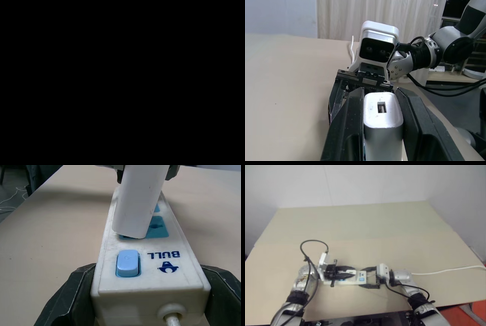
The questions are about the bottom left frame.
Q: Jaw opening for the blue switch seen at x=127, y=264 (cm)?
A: 1
